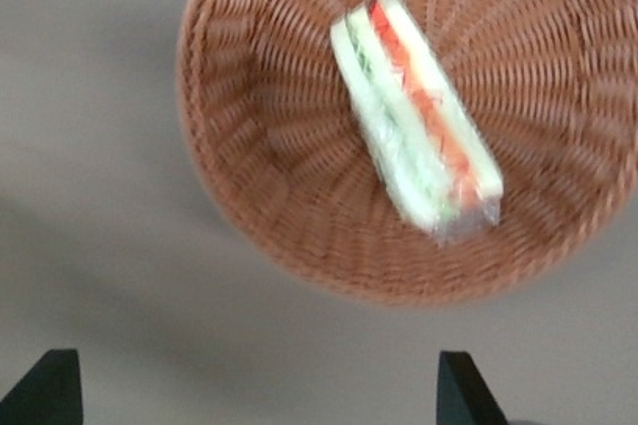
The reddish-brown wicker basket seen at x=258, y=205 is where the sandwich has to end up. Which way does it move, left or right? left
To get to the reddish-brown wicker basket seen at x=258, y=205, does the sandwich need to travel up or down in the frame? down
